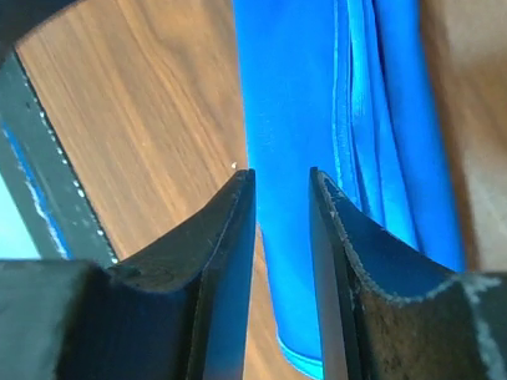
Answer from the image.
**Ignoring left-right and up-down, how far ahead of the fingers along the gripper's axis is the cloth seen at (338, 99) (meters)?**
roughly 0.040 m

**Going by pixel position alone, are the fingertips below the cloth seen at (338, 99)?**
yes

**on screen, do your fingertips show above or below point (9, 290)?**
above

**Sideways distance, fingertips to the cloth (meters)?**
0.021 m right

